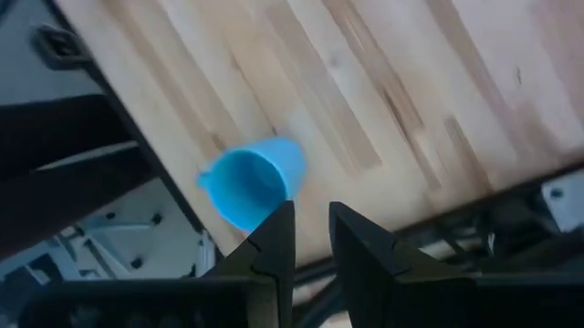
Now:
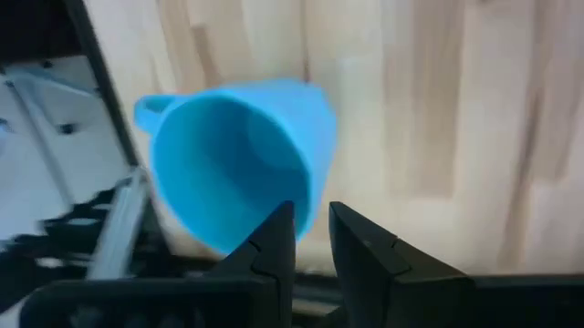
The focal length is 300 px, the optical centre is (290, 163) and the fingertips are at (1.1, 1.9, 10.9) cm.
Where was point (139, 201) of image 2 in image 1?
[211, 253]
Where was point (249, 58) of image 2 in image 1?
[242, 137]
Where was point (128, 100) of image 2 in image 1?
[186, 184]
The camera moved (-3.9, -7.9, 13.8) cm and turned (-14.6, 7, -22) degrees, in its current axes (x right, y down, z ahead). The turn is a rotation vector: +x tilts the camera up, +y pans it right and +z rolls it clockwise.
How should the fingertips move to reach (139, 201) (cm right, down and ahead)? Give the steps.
Same point in image 1: (211, 253)
Lens distortion: small
Corrected for the turn = (211, 253) rotated by (14.6, -7, 22) degrees = (160, 135)
Shift in y = 135 - 201 = -66 px
Pixels from centre = 135 - 163 = -28 px
Depth = (focal length * move down - pixels from centre * move ahead) / shift = (300 * (-7.9) - (-28) * 13.8) / (-66) = (-2370 - (-386.4)) / (-66) = -1983.6 / (-66) = 30.1 cm
Right of the camera ~ -15.4 cm
Down from the camera ~ 3.8 cm
From the fingertips = (right, down, depth) - fingertips = (-15.4, 3.8, 30.1) - (1.1, 1.9, 10.9) = (-16.5, 1.9, 19.2) cm
Is that point where the fingertips would close? no
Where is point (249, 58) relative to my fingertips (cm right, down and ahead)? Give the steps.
Same point in image 1: (242, 137)
Lens distortion: small
Corrected for the turn = (242, 137) rotated by (14.6, -7, 22) degrees = (230, 31)
Shift in y = 31 - 58 = -27 px
Pixels from centre = 31 - 163 = -132 px
Depth = (focal length * move down - pixels from centre * move ahead) / shift = (300 * (-7.9) - (-132) * 13.8) / (-27) = (-2370 - (-1821.6)) / (-27) = -548.4 / (-27) = 20.3 cm
Right of the camera = (x - centre x) * depth / focal length = (249 - 290) * 20.3 / 300 = -2.8 cm
Down from the camera = (y - centre y) * depth / focal length = (58 - 163) * 20.3 / 300 = -7.1 cm
From the fingertips = (right, down, depth) - fingertips = (-2.8, -7.1, 20.3) - (1.1, 1.9, 10.9) = (-3.9, -9.0, 9.4) cm
Is that point where the fingertips would close? no
